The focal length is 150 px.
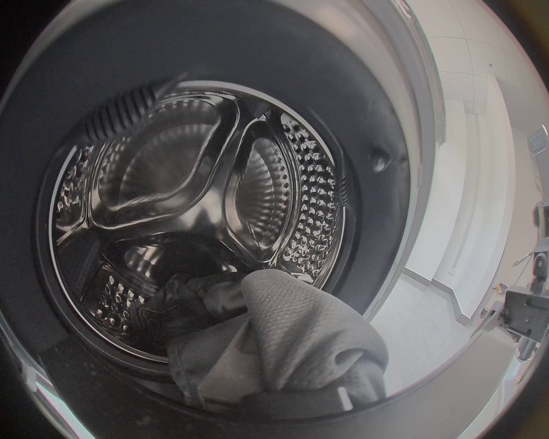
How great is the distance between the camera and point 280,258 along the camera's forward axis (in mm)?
413

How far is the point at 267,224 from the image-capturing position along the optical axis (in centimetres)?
40.2

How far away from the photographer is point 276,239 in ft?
1.37

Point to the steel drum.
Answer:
(188,171)

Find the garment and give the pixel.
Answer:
(297, 331)
